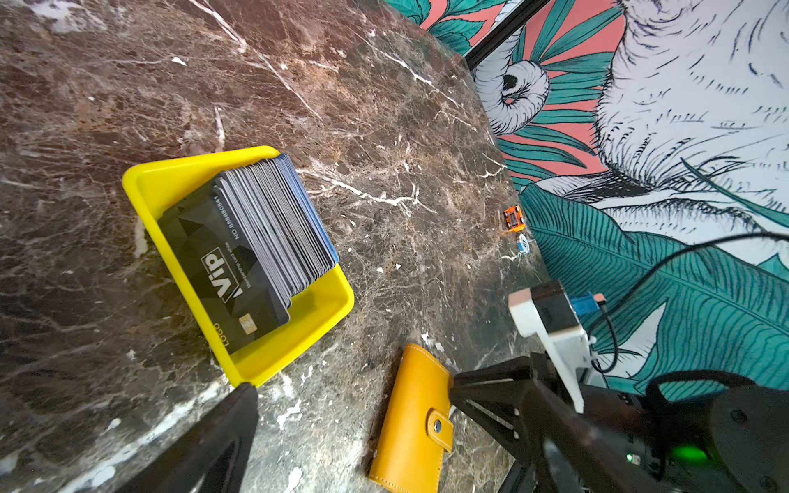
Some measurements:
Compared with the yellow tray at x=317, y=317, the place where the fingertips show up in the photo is lower.
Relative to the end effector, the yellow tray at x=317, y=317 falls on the left.
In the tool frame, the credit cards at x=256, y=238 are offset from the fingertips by 7.9 centimeters to the left, 1.0 centimeters up and 9.3 centimeters forward.
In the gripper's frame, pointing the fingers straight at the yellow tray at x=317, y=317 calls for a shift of 4.8 centimeters to the left and 5.2 centimeters down.
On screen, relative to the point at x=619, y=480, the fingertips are higher.
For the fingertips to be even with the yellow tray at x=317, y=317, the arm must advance 9.6 centimeters.
